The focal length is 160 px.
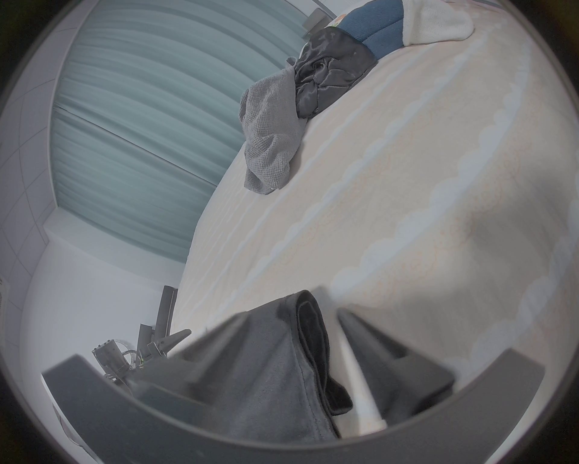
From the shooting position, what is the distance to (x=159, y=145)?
1.029 m

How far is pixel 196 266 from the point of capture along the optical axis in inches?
23.01

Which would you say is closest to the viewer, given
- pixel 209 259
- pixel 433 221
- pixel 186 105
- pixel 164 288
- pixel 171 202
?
pixel 433 221

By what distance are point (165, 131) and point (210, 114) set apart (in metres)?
0.428

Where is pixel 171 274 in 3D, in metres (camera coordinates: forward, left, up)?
(2.003, 1.799, -0.639)

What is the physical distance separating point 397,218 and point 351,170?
2.60 inches

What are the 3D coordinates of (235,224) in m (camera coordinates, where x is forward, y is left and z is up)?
(0.338, 0.119, 0.017)

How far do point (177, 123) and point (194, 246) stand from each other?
3.381ft

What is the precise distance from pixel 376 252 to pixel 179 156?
1.649m

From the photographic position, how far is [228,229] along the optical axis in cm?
37.0

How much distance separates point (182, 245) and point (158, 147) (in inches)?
52.90

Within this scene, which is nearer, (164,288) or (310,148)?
(310,148)

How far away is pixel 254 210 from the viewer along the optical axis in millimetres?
274

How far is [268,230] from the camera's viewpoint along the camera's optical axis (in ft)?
0.689

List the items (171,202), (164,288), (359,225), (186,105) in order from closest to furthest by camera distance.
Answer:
(359,225) → (186,105) → (171,202) → (164,288)

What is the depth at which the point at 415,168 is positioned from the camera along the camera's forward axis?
0.279 feet

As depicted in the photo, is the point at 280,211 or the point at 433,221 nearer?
the point at 433,221

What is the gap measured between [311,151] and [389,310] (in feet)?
0.663

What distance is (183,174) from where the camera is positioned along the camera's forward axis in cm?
128.0

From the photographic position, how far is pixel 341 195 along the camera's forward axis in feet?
0.430

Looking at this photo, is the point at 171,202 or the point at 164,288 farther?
the point at 164,288

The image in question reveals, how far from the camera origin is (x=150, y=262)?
6.087 ft

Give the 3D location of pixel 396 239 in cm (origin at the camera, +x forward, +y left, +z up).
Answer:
(8.3, -6.5, -0.4)
